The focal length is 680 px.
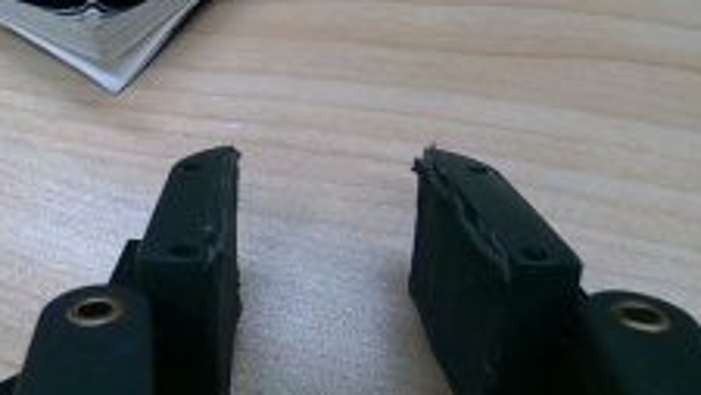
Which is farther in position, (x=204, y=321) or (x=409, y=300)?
(x=409, y=300)

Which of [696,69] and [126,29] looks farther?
[696,69]

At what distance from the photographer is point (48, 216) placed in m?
0.115

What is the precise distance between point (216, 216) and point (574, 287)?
0.039 meters

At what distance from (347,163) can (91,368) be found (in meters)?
0.075

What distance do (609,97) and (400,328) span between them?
0.066m

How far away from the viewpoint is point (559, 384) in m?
0.075

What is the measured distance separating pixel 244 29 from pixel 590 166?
74mm

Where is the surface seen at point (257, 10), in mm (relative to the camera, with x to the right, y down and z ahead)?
(-21, -41, 146)

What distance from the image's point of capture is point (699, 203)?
0.128m

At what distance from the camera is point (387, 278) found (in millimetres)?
114

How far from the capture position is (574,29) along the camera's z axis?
0.149m

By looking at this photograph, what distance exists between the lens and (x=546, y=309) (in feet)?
0.237

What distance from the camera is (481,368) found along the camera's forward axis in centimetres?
7.6

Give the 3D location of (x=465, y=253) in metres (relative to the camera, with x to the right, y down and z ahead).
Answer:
(0.013, 0.006, 0.079)

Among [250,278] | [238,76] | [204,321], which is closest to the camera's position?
[204,321]

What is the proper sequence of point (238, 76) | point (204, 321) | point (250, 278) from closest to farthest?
point (204, 321), point (250, 278), point (238, 76)

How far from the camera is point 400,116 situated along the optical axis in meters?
0.133

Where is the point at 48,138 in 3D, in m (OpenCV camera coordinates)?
(-0.058, -0.011, 0.123)

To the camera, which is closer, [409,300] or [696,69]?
[409,300]

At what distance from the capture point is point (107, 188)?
4.67 inches

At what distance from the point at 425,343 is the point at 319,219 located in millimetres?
28

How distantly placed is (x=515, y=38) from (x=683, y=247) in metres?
0.053
